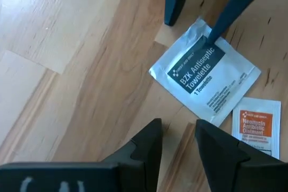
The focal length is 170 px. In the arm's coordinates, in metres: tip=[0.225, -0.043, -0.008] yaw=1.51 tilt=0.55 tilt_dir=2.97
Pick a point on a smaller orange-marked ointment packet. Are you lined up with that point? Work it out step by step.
Smaller orange-marked ointment packet: at (256, 125)
Going straight down, the gripper lands at: (182, 127)
Offset right in the picture ≈ 0.045 m
Offset up in the picture ≈ 0.001 m
Picture right, in the arm's axes = (cos(yaw), sin(yaw)) = (cos(1.51), sin(1.51)) = (0.061, 0.998)
Picture up, in the arm's axes = (-sin(yaw), cos(yaw)) = (-0.998, 0.061)
Move = offset right × picture right + offset up × picture up = 0.045 × (0.061, 0.998) + 0.001 × (-0.998, 0.061) = (0.002, 0.045) m
New position = tip + move = (0.225, -0.043) + (0.002, 0.045) = (0.227, 0.002) m
Length of the move = √(0.002² + 0.045²) = 0.045 m
Lined up (within 0.02 m)? 0.045 ≥ 0.02, so no
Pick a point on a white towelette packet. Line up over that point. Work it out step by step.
White towelette packet: at (208, 75)
Going straight down, the gripper lands at: (182, 127)
Offset right in the picture ≈ 0.016 m
Offset up in the picture ≈ 0.033 m
Picture right, in the arm's axes = (cos(yaw), sin(yaw)) = (cos(1.51), sin(1.51)) = (0.061, 0.998)
Picture up, in the arm's axes = (-sin(yaw), cos(yaw)) = (-0.998, 0.061)
Move = offset right × picture right + offset up × picture up = 0.016 × (0.061, 0.998) + 0.033 × (-0.998, 0.061) = (-0.032, 0.018) m
New position = tip + move = (0.225, -0.043) + (-0.032, 0.018) = (0.193, -0.025) m
Length of the move = √((-0.032)² + 0.018²) = 0.037 m
Lined up before the move (within 0.02 m)? 0.037 ≥ 0.02, so no
